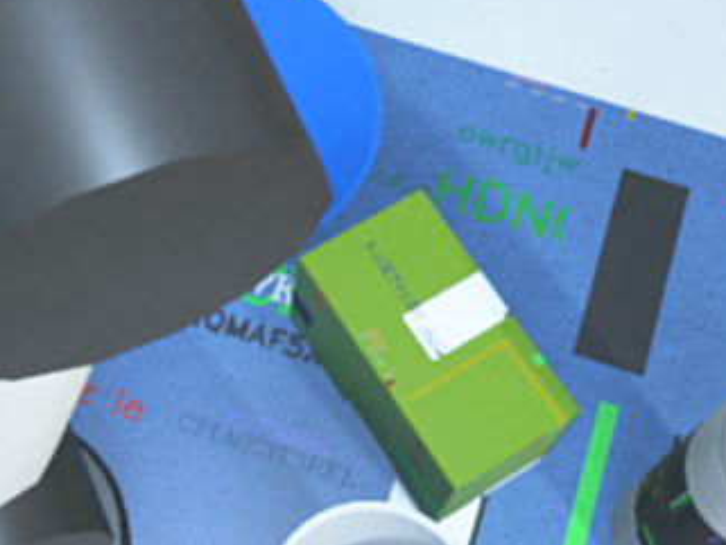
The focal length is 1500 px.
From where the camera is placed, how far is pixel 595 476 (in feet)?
2.32

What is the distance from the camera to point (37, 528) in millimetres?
463

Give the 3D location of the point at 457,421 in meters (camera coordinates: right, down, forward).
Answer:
(0.039, 0.062, 0.631)

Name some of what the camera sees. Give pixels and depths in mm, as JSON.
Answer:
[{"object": "box", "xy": [428, 358], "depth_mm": 640}]

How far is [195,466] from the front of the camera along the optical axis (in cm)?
68.8

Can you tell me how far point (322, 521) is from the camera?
0.58 metres

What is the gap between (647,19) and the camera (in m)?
0.81

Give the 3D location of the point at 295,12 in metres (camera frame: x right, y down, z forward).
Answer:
(-0.035, -0.133, 0.764)

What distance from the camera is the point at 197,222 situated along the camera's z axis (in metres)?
0.29

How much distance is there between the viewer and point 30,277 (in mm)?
279

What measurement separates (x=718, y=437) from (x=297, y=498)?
0.20m

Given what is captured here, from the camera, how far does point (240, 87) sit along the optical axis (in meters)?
0.28
